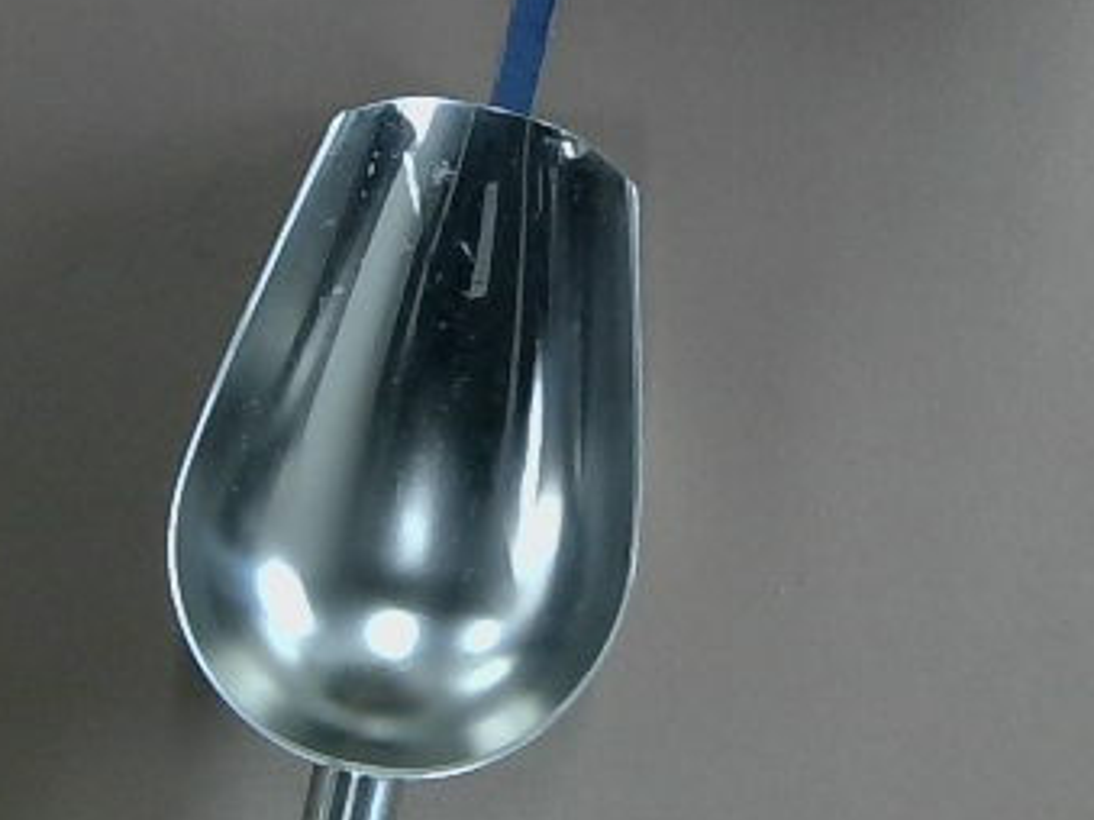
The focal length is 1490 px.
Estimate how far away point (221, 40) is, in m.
0.351
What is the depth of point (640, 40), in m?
0.353
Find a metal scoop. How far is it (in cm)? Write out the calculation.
Location: (408, 495)
Edge pixels: (172, 579), (627, 579)
Span in the image = 627 - 172 = 455 px
True span: about 9.7 cm
Distance from the camera = focal length * true span / span in the image = 1490 * 9.7 / 455 = 31.8 cm
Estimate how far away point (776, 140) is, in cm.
35.4
